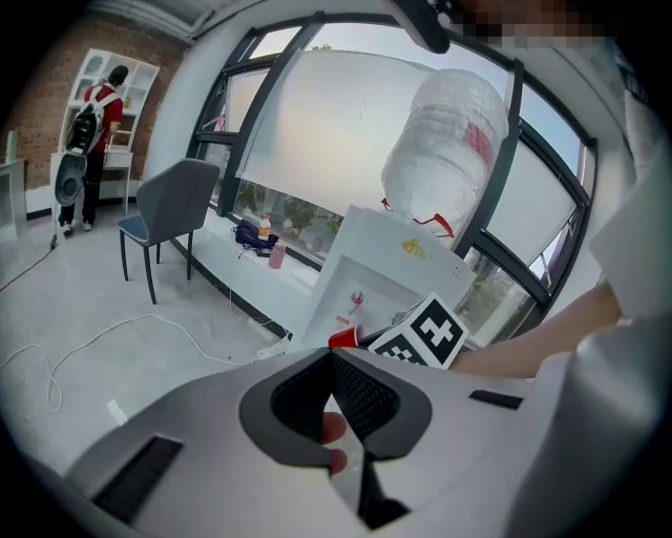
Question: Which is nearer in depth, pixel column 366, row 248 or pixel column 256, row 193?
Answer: Pixel column 366, row 248.

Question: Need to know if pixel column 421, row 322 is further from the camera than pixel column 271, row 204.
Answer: No.

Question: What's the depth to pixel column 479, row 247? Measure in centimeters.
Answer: 73.1 cm.

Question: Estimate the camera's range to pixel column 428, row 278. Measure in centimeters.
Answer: 27.8 cm.

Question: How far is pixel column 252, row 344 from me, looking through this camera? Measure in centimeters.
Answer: 78.8 cm.

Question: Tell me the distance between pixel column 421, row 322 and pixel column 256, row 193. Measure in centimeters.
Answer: 140.0 cm.

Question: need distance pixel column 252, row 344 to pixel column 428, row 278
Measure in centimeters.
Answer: 91.4 cm.

